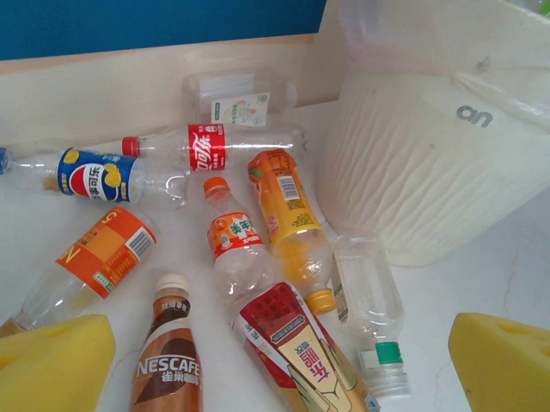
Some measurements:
[request] Fill the blank with right or left so the sentence is incorrect for the camera view: 'The gripper is not to the ___ of the brown Nescafe bottle @ (167, 385).'
[reply] right
[request] Seen from the wrist camera, if the arm fetches the brown Nescafe bottle @ (167, 385) and brings it back to the gripper's starting point, is the trip out a move to the left?
[reply] yes
[request] Relative to the Pepsi bottle @ (101, 176), is the camera's pointing error a leftward one?
[reply] no
[request] If objects were handed over in order from the top of the image to the bottom, which of the brown Nescafe bottle @ (167, 385) or the Pepsi bottle @ (101, 176) would be handed over last?
[reply] the brown Nescafe bottle
